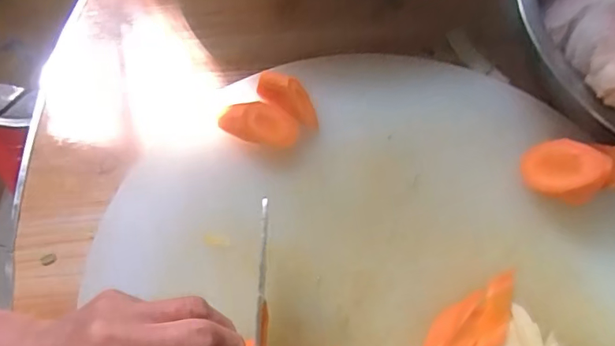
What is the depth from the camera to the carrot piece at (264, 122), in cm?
35.3
